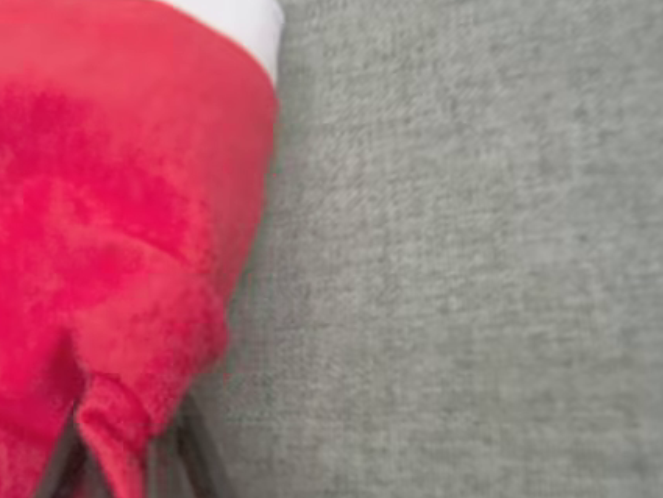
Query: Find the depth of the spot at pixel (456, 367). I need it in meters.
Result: 0.101 meters
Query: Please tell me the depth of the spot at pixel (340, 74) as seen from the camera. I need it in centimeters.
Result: 12.3 centimeters
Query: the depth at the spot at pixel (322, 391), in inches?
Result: 4.0 inches
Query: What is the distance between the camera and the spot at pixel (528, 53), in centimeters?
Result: 11.7 centimeters
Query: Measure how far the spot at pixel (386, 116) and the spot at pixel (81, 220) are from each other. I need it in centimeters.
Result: 4.7 centimeters
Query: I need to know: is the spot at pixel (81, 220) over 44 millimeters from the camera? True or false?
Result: True
